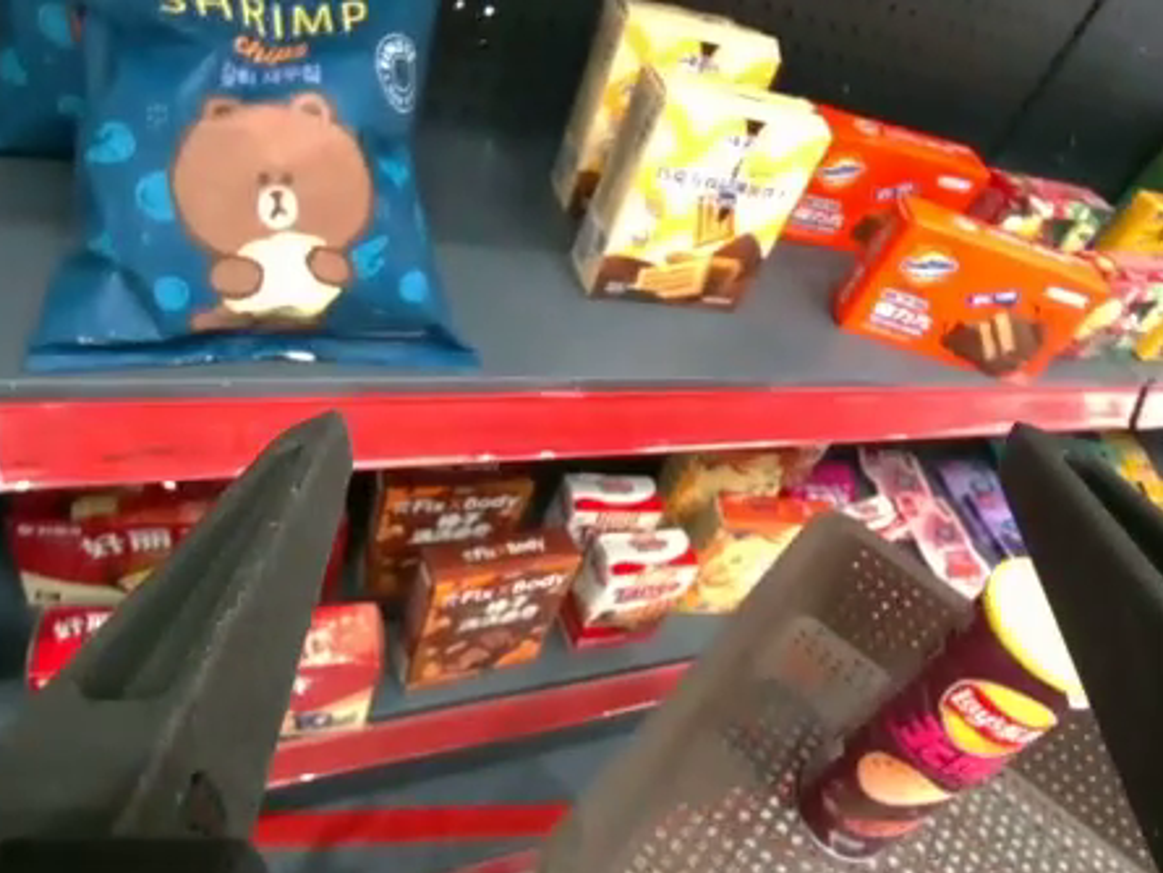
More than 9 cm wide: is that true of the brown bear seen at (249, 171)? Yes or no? no
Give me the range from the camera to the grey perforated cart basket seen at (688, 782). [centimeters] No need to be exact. 47 cm
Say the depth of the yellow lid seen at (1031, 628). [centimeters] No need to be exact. 36 cm
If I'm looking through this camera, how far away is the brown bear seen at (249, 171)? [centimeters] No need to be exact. 35 cm
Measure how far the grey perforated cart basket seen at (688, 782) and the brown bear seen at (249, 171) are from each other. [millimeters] 370 mm
